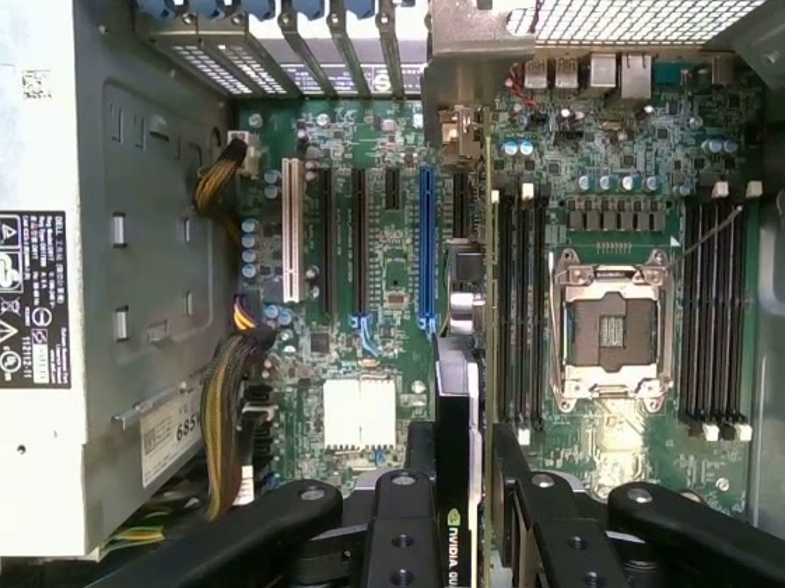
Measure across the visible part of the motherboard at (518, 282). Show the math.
Physical size ≈ 31.6 cm
Edge pixels: (241, 275), (754, 289)
Size in the image = √((754 - 241)² + (289 - 275)²) = 513 px
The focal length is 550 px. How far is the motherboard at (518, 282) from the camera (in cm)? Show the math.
Depth = focal length · physical size / size in the image = 550 · 31.6 / 513 = 33.9 cm
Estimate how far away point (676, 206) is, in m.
0.337
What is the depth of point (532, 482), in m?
0.115
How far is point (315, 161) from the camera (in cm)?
33.4
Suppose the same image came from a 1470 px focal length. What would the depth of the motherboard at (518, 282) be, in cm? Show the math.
Depth = focal length · physical size / size in the image = 1470 · 31.6 / 513 = 90.5 cm
